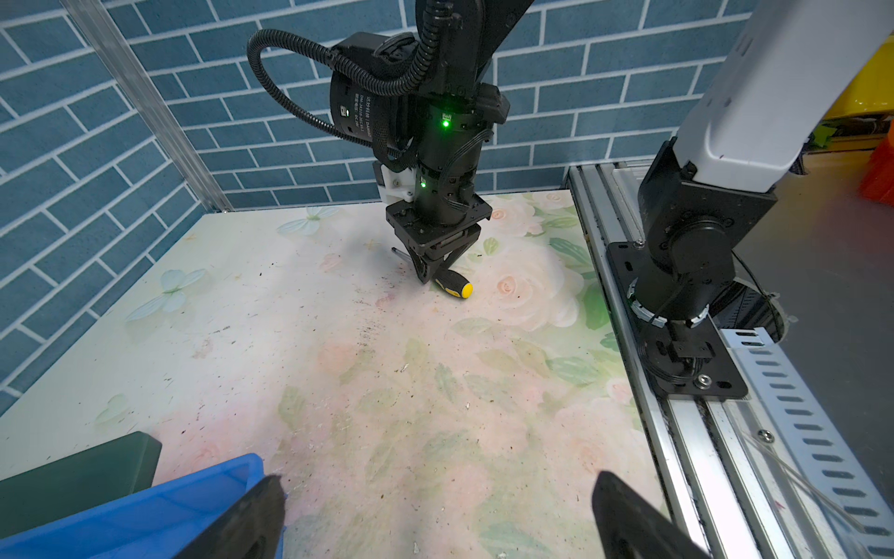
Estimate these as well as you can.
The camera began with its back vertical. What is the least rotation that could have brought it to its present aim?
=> 44 deg
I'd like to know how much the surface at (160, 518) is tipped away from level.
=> 84 deg
